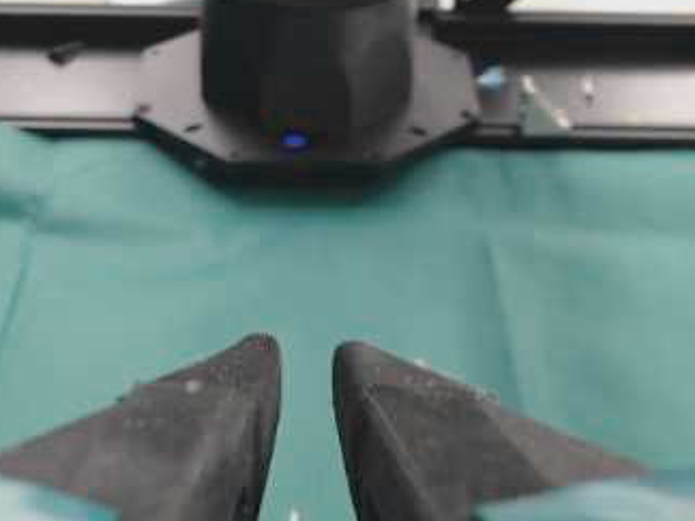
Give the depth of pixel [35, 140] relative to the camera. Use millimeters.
798
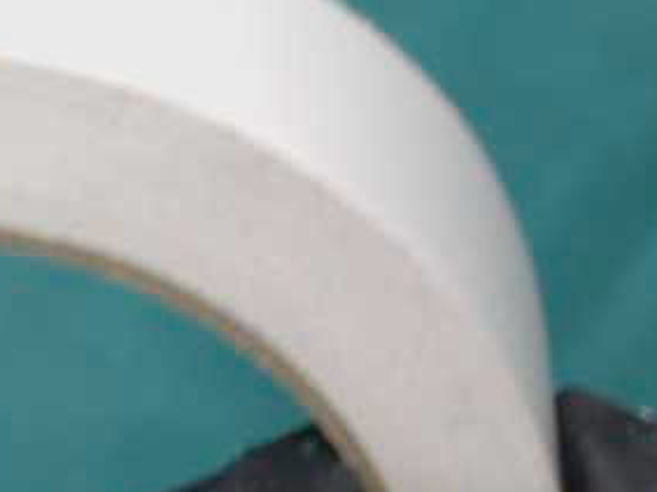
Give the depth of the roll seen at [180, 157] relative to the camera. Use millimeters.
106
